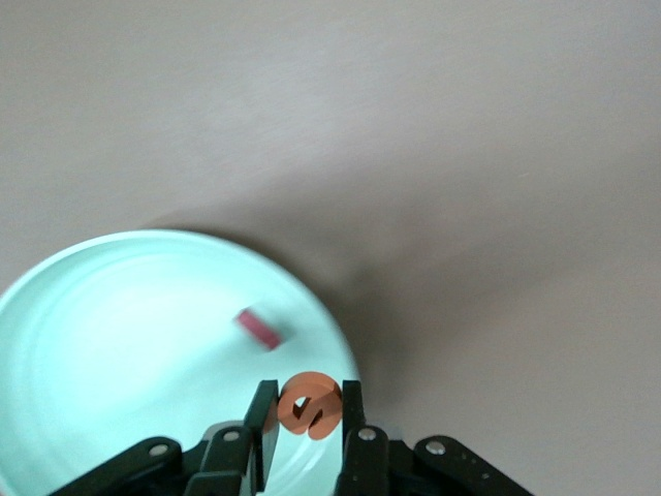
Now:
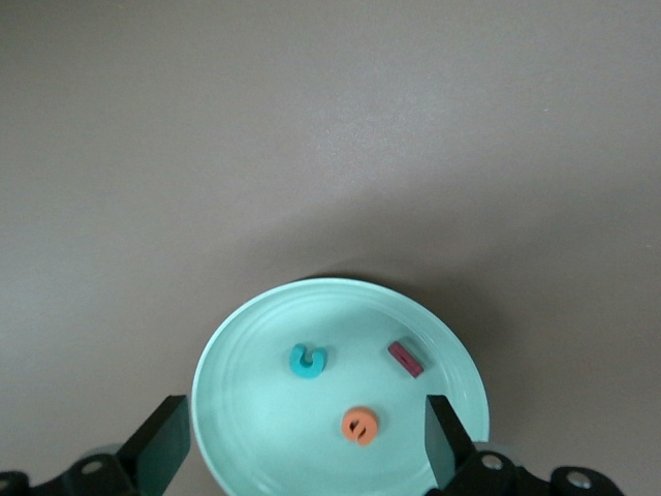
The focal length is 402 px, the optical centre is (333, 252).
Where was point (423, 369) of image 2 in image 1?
[278, 342]
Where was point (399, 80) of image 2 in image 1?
out of view
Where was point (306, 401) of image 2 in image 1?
[141, 394]
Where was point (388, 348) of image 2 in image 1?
[235, 318]
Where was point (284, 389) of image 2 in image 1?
[111, 381]
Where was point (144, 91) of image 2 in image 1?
out of view
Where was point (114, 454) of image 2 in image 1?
on the gripper
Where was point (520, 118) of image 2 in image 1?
[369, 25]
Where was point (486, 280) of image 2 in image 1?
[347, 227]
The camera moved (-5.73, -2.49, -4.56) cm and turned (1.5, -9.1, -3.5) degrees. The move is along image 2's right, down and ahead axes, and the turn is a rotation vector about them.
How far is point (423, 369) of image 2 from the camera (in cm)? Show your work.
Match in image 1: (278, 342)
Lens distortion: small
Corrected for the turn = (278, 342) rotated by (-1.5, 9.1, 3.5) degrees = (336, 351)
Parallax in x = 336 - 423 = -87 px
Pixels from centre = 336 - 333 = 3 px
Depth = (focal length × move right - pixels from centre × move ahead) / parallax = (402 × (-5.73) - 3 × (-4.56)) / (-87) = (-2303.46 - (-13.68)) / (-87) = -2289.78 / (-87) = 26.3 cm
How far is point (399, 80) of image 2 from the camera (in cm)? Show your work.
Match in image 1: out of view, so can't triangulate
Estimated depth ≈ 24.6 cm
